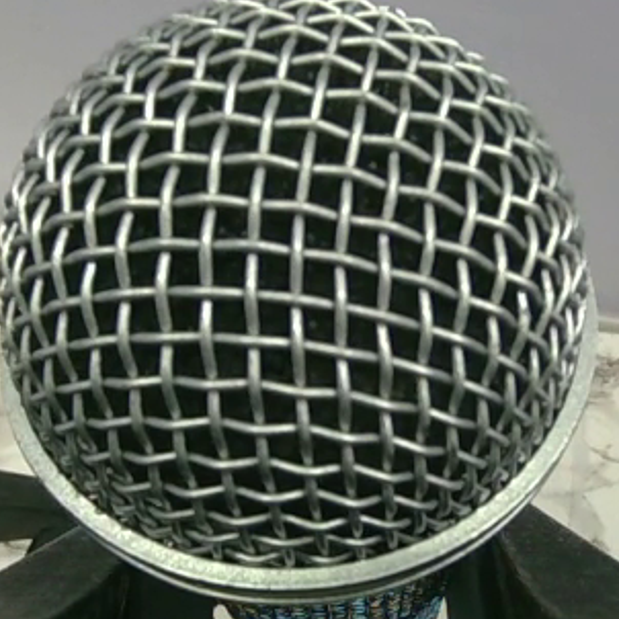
Input: I'm curious how wide the microphone is.
Output: 5.9 cm
Input: What depth does the camera see the microphone at?
Output: 6.5 cm
